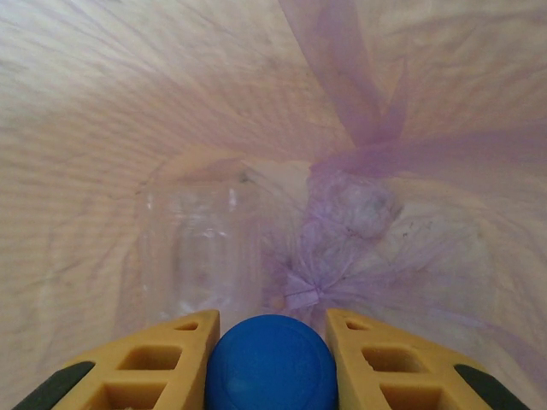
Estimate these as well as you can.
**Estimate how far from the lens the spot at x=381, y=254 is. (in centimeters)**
19 centimeters

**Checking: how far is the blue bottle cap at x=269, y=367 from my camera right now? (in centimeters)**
7 centimeters

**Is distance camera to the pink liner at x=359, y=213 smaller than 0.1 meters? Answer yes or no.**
no

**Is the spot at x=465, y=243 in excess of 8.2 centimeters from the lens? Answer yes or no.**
yes

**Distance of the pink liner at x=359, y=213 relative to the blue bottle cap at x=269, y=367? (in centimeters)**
14 centimeters

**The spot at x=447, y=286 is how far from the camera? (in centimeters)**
19 centimeters

